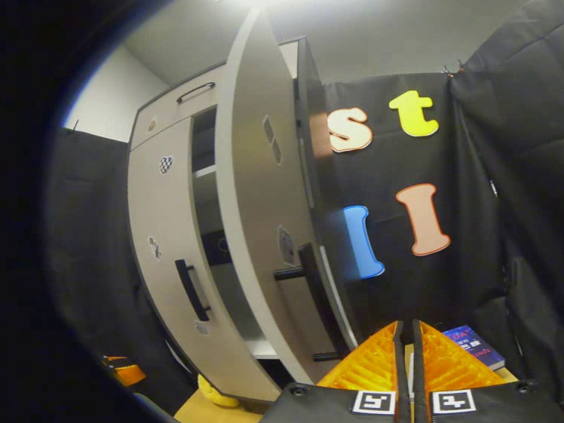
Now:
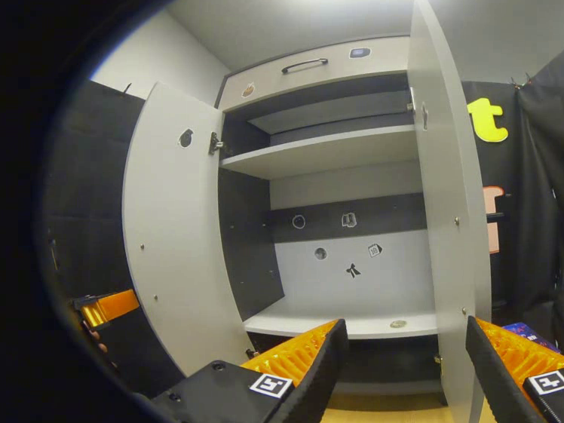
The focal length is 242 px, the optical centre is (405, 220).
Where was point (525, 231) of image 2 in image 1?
[466, 226]
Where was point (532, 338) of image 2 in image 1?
[473, 344]
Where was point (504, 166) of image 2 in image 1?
[437, 160]
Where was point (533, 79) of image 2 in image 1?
[465, 65]
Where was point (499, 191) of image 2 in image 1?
[432, 189]
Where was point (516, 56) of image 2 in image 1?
[450, 43]
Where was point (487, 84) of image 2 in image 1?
[417, 75]
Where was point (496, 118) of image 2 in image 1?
[425, 110]
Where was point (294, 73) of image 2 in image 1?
[187, 101]
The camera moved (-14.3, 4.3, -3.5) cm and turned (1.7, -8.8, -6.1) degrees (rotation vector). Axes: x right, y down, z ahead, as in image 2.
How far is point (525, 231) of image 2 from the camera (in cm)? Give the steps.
Match in image 1: (466, 226)
Lens distortion: too large to triangulate
Estimated depth: about 100.4 cm
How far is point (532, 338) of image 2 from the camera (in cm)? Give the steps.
Match in image 1: (473, 344)
Lens distortion: too large to triangulate
Estimated depth: about 61.0 cm
